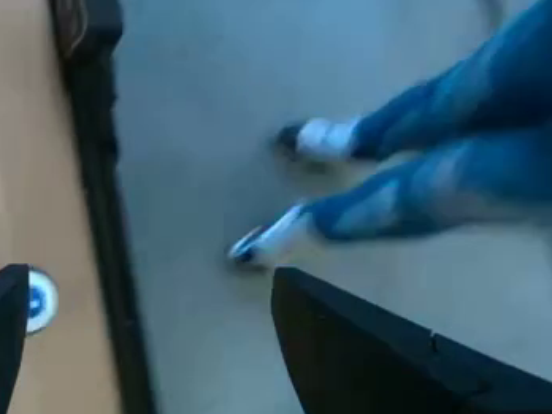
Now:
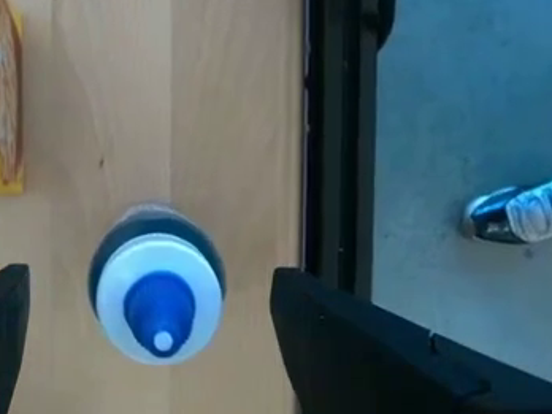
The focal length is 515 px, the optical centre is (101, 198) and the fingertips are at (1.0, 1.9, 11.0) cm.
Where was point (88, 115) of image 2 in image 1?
out of view
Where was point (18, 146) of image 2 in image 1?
out of view
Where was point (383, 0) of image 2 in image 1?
[112, 135]
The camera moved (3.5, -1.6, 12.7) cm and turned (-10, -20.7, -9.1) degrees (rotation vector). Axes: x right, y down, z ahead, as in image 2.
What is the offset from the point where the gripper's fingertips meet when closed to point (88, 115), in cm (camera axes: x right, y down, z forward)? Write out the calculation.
Match in image 1: out of view, so can't triangulate
Depth by eye ≈ 20.5 cm
Right of the camera = (x - centre x) * depth / focal length = (88 - 101) * 20.5 / 515 = -0.5 cm
Down from the camera = (y - centre y) * depth / focal length = (115 - 198) * 20.5 / 515 = -3.3 cm
From the fingertips = (right, down, depth) - fingertips = (-0.5, -3.3, 20.5) - (1.0, 1.9, 11.0) = (-1.5, -5.2, 9.5) cm
Would closing now pinch that exact spot? no
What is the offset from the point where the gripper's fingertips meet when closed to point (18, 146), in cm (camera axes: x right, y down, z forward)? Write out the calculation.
Match in image 1: out of view, so can't triangulate
Depth by eye ≈ 19.5 cm
Right of the camera = (x - centre x) * depth / focal length = (18 - 101) * 19.5 / 515 = -3.1 cm
Down from the camera = (y - centre y) * depth / focal length = (146 - 198) * 19.5 / 515 = -2.0 cm
From the fingertips = (right, down, depth) - fingertips = (-3.1, -2.0, 19.5) - (1.0, 1.9, 11.0) = (-4.1, -3.9, 8.5) cm
Would closing now pinch that exact spot? no
